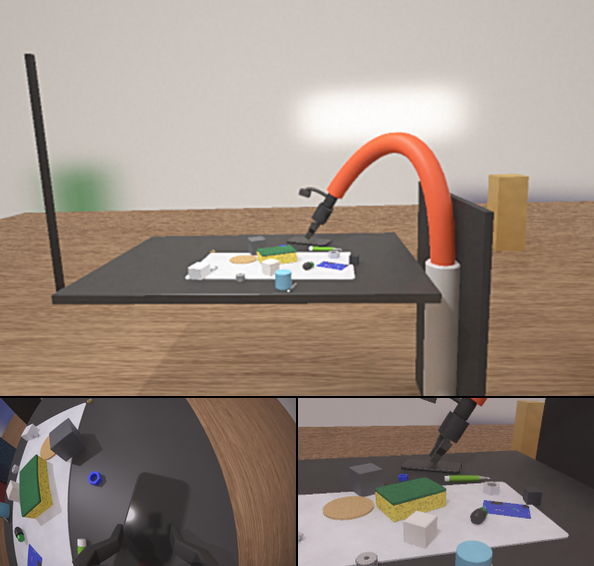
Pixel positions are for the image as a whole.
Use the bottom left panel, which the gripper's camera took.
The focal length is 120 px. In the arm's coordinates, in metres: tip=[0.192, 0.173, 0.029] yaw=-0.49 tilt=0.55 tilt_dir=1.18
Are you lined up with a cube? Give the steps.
Cube: pixel (66, 440)
Where the gripper would land: (147, 530)
Offset right in the image ≈ -0.135 m
Offset up in the image ≈ 0.125 m
Image right, in the arm's axes = (cos(yaw), sin(yaw)) = (cos(-0.49), sin(-0.49)) = (0.882, -0.471)
Image up, in the arm's axes = (-sin(yaw), cos(yaw)) = (0.471, 0.882)
Move = offset right × image right + offset up × image up = -0.135 × (0.882, -0.471) + 0.125 × (0.471, 0.882) = (-0.060, 0.174) m
Goal = tip + move = (0.192, 0.173) + (-0.060, 0.174) = (0.132, 0.347) m
Distance to move = √((-0.060)² + 0.174²) = 0.184 m
Lined up (within 0.02 m)? 0.184 ≥ 0.02, so no
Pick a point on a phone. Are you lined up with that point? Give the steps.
Phone: pixel (152, 520)
Where the gripper would land: (147, 530)
Offset right in the image ≈ 0.005 m
Offset up in the image ≈ 0.013 m
Image right, in the arm's axes = (cos(yaw), sin(yaw)) = (cos(-0.49), sin(-0.49)) = (0.882, -0.471)
Image up, in the arm's axes = (-sin(yaw), cos(yaw)) = (0.471, 0.882)
Move = offset right × image right + offset up × image up = 0.005 × (0.882, -0.471) + 0.013 × (0.471, 0.882) = (0.011, 0.009) m
Goal = tip + move = (0.192, 0.173) + (0.011, 0.009) = (0.203, 0.182) m
Distance to move = √(0.011² + 0.009²) = 0.014 m
Lined up (within 0.02 m)? 0.014 < 0.02, so yes
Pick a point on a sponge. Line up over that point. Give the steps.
Sponge: pixel (34, 488)
Where the gripper would land: (147, 530)
Offset right in the image ≈ -0.192 m
Offset up in the image ≈ 0.044 m
Image right, in the arm's axes = (cos(yaw), sin(yaw)) = (cos(-0.49), sin(-0.49)) = (0.882, -0.471)
Image up, in the arm's axes = (-sin(yaw), cos(yaw)) = (0.471, 0.882)
Move = offset right × image right + offset up × image up = -0.192 × (0.882, -0.471) + 0.044 × (0.471, 0.882) = (-0.149, 0.129) m
Goal = tip + move = (0.192, 0.173) + (-0.149, 0.129) = (0.043, 0.302) m
Distance to move = √((-0.149)² + 0.129²) = 0.197 m
Already lined up (within 0.02 m)? 0.197 ≥ 0.02, so no
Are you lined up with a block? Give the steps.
Block: pixel (14, 491)
Where the gripper would land: (147, 530)
Offset right in the image ≈ -0.315 m
Offset up in the image ≈ 0.035 m
Image right, in the arm's axes = (cos(yaw), sin(yaw)) = (cos(-0.49), sin(-0.49)) = (0.882, -0.471)
Image up, in the arm's axes = (-sin(yaw), cos(yaw)) = (0.471, 0.882)
Move = offset right × image right + offset up × image up = -0.315 × (0.882, -0.471) + 0.035 × (0.471, 0.882) = (-0.261, 0.179) m
Goal = tip + move = (0.192, 0.173) + (-0.261, 0.179) = (-0.069, 0.352) m
Distance to move = √((-0.261)² + 0.179²) = 0.316 m
Lined up (within 0.02 m)? 0.316 ≥ 0.02, so no
